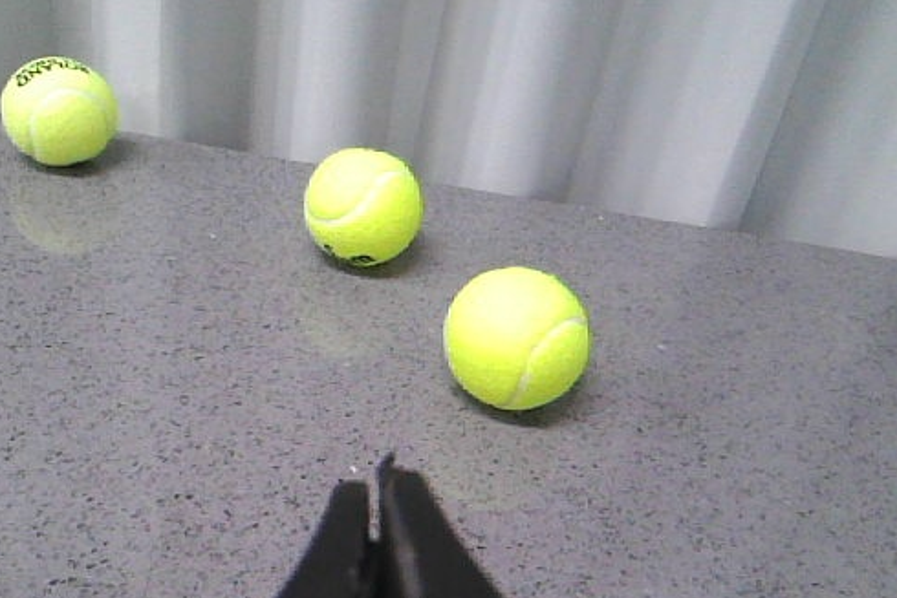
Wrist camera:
Question: Width of the tennis ball located at 513,328 please.
Answer: 2.6 in

Question: What's the camera depth reading for the tennis ball located at 513,328?
Answer: 15.6 in

